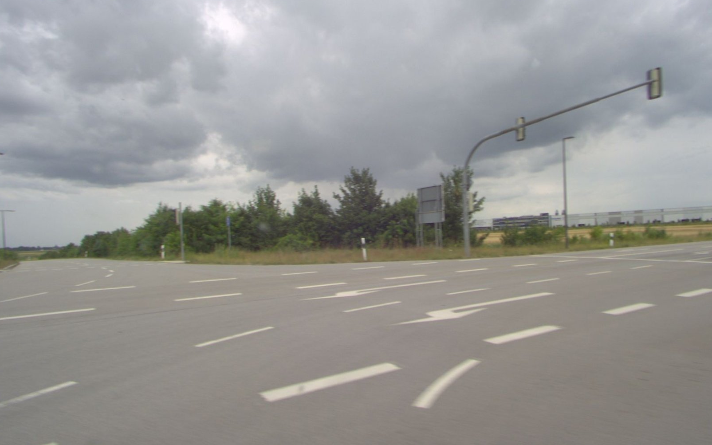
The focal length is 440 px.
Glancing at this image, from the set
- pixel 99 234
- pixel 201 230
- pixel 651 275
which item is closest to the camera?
pixel 651 275

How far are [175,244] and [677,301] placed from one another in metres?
31.8

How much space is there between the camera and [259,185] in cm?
3535

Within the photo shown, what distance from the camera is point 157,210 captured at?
42878 millimetres

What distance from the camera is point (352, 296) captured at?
9.52 meters

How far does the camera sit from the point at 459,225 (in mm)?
31975

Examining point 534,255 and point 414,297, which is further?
point 534,255

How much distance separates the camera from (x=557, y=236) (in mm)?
34038

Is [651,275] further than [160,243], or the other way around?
[160,243]

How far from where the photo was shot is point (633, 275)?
12.7 metres

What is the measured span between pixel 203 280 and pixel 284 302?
5.62 meters

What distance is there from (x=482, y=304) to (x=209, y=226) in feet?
94.4

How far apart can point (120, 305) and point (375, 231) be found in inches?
1038

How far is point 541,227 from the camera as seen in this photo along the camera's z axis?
3533 centimetres

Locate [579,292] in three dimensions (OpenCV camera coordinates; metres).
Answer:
(5.01, 1.50, 9.61)

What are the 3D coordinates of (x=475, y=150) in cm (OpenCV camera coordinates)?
(600, -347, 2183)

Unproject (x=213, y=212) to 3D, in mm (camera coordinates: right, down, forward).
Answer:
(-11571, -799, 35609)

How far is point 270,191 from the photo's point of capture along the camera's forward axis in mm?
35889

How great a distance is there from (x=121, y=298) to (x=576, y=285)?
430 inches

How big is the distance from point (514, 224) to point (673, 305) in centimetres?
2650

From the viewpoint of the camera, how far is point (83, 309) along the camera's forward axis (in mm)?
8677

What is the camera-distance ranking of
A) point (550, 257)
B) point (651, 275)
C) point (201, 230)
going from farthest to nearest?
point (201, 230)
point (550, 257)
point (651, 275)
